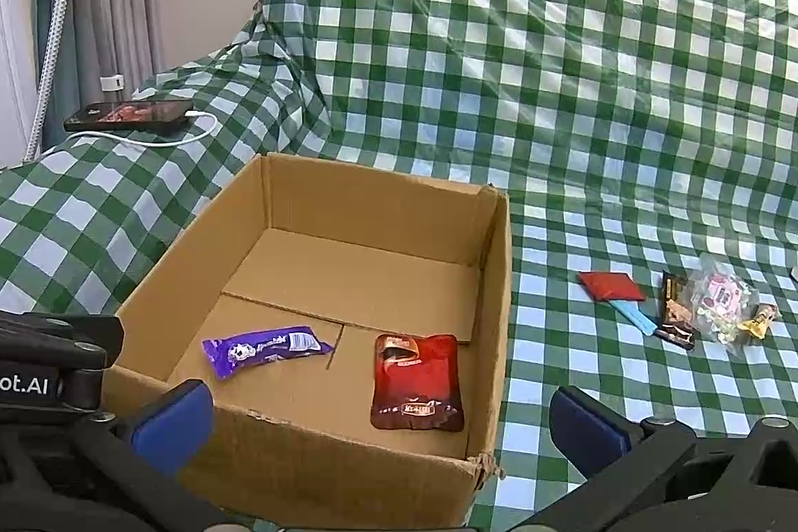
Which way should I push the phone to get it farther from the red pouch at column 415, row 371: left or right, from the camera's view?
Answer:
left
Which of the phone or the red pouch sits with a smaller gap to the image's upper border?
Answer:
the phone
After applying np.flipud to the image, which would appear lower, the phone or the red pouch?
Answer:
the phone
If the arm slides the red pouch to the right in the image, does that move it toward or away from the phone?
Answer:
away from
